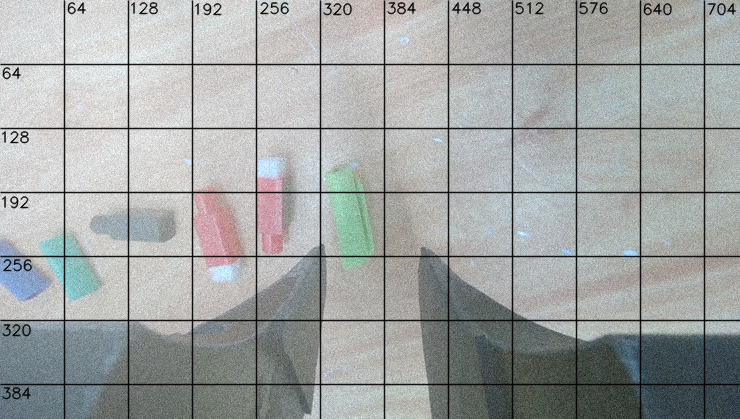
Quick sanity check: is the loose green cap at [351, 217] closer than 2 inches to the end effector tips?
yes
